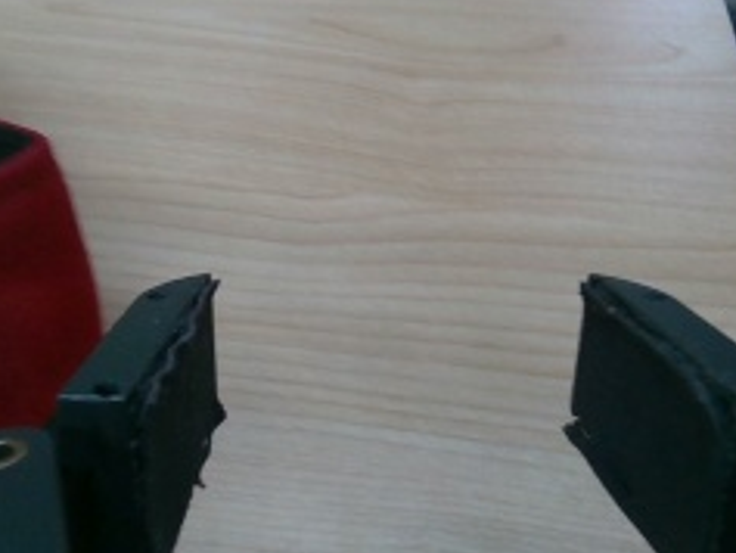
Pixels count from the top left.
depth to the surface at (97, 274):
7.5 inches
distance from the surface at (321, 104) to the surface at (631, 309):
6.7 inches
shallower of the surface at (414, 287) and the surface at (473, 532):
the surface at (473, 532)
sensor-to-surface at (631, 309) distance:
3.5 inches
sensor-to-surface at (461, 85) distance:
9.5 inches
